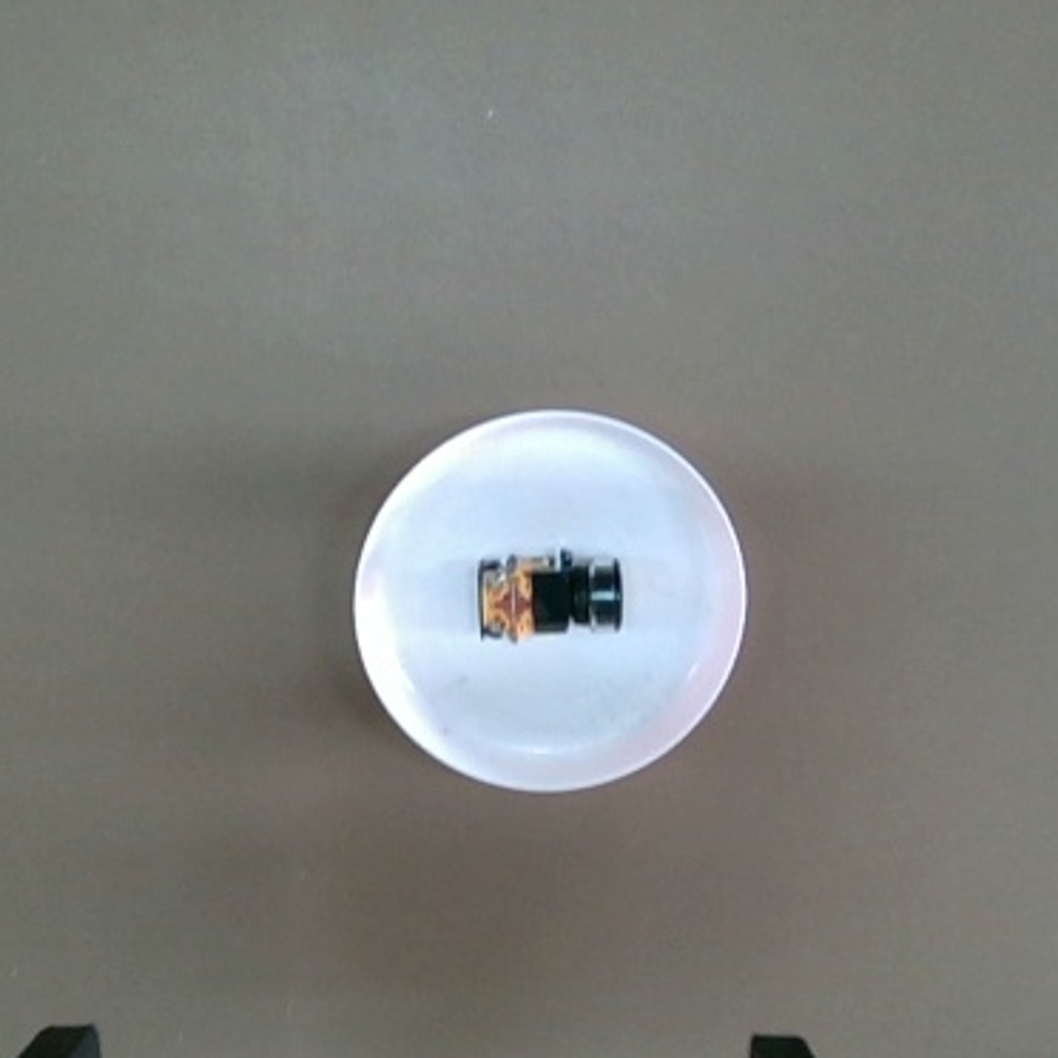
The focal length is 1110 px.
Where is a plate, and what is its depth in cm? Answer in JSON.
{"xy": [547, 712], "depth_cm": 55.3}
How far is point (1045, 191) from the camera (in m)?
0.488
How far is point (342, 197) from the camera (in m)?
0.477
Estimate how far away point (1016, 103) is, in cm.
47.6
